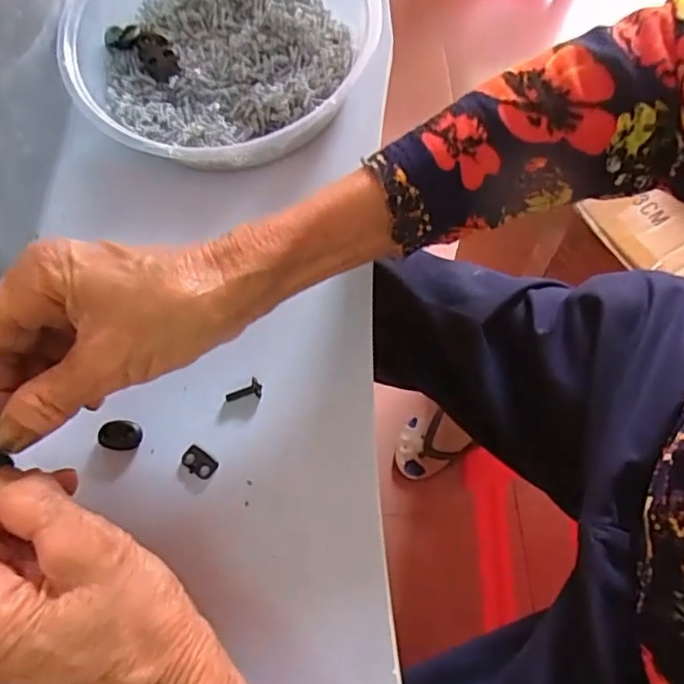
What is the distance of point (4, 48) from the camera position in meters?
0.32

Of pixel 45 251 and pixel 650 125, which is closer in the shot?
pixel 45 251

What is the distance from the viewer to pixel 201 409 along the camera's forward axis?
0.32 meters

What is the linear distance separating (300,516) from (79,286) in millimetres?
152

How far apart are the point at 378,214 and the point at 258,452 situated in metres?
0.14

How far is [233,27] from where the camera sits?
397 mm

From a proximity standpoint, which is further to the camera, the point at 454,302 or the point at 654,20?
the point at 454,302

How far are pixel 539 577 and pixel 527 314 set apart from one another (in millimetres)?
515

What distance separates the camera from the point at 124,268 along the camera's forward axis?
23.8 centimetres

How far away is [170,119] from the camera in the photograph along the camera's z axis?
368 millimetres

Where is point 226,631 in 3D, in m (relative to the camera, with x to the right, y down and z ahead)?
(-0.051, 0.129, 0.272)

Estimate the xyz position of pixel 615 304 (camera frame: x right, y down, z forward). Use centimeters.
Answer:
(21.3, -2.9, 46.9)

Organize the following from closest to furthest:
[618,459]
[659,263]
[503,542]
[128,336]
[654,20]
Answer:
[128,336] < [654,20] < [618,459] < [659,263] < [503,542]

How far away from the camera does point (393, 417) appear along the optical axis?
102.4 centimetres

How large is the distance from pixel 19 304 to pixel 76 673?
135mm

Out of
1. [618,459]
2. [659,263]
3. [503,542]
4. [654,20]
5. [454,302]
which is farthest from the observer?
[503,542]

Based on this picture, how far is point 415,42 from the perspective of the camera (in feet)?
5.24

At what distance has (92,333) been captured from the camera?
0.23 m

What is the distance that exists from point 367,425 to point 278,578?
88mm

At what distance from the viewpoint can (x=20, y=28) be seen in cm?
32.3

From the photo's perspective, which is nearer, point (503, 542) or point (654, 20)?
point (654, 20)

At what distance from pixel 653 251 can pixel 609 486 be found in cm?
30.4

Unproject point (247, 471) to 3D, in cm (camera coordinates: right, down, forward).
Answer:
(-4.8, 6.5, 30.7)
